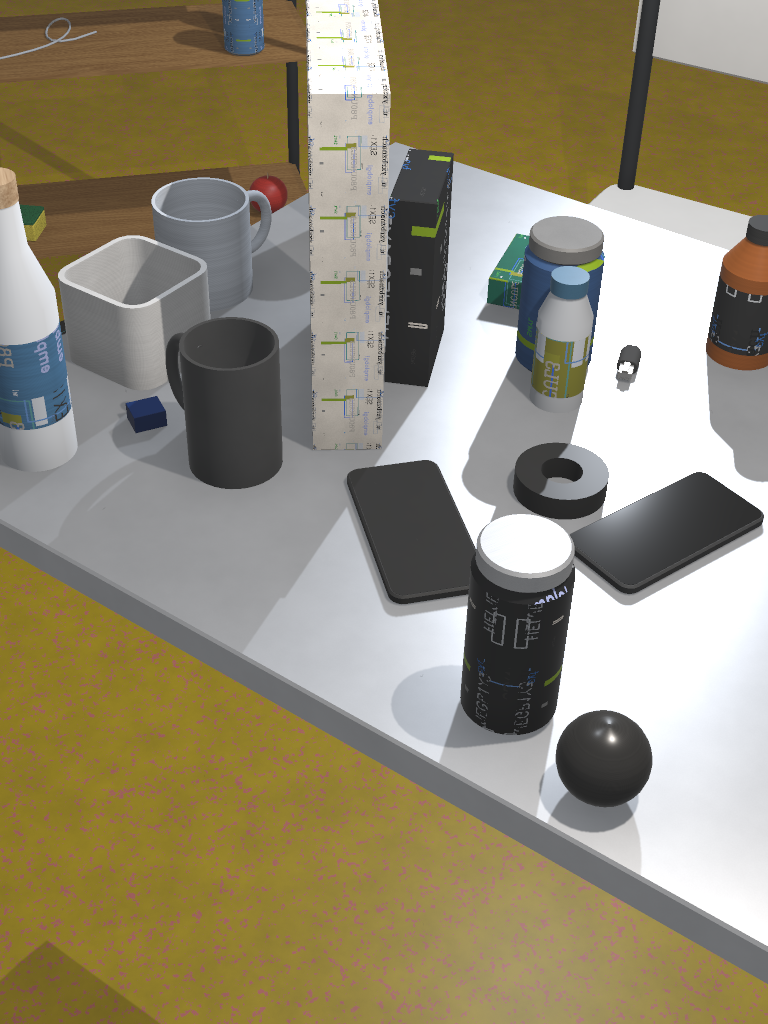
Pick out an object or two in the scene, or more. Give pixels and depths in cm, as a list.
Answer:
- ball [603, 758]: 79.5 cm
- jar [517, 623]: 80.5 cm

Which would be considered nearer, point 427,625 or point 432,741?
point 432,741

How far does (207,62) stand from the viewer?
2.267 m

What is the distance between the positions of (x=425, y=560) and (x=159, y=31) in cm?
167.6

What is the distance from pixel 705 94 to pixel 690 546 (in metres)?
3.116

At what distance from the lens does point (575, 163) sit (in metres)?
3.462

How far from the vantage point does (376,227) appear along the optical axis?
0.979 meters

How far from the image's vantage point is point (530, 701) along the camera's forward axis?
84.8 centimetres

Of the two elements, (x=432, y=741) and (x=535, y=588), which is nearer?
(x=535, y=588)

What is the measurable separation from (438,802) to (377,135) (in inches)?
45.90

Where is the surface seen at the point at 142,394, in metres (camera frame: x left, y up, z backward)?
(0.201, 0.098, -1.155)

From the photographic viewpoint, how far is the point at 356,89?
92.0 cm

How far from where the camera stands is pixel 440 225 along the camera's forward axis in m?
1.108

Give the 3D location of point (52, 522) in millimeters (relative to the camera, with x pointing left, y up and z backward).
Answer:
(245, -8, -1025)

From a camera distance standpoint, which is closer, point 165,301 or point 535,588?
point 535,588

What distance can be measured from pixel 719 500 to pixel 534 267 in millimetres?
244

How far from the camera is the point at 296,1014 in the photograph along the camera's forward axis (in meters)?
1.649

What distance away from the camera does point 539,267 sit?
1.123m
